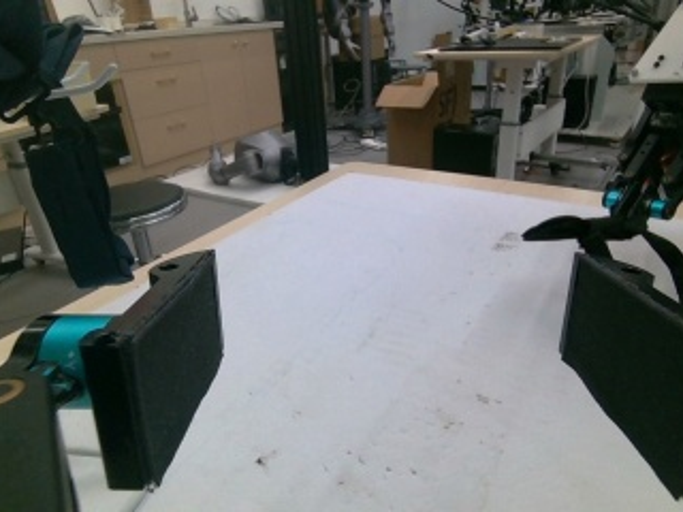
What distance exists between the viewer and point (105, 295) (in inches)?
18.27

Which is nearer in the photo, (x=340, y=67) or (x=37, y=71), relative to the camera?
(x=37, y=71)

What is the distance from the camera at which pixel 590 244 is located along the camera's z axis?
1.223 feet

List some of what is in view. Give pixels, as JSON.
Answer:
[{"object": "tie", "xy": [577, 227]}]

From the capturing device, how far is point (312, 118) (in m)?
1.497

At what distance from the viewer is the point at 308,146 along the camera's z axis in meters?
1.544

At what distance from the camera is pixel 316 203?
0.629 meters

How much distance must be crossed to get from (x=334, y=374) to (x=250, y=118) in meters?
3.351

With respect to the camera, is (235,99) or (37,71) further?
(235,99)

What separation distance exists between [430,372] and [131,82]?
9.223ft

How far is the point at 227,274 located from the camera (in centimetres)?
47.1

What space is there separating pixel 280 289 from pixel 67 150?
0.278 m

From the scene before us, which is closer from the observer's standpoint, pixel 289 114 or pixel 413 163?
pixel 413 163

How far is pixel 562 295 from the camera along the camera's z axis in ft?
1.320

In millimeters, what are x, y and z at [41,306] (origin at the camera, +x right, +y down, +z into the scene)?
(-1079, 180, 1662)

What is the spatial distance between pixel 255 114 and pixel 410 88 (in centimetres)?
157.2

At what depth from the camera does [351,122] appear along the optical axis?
11.940 ft

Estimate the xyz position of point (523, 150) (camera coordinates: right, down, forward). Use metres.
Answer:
(0.858, -0.497, 2.159)
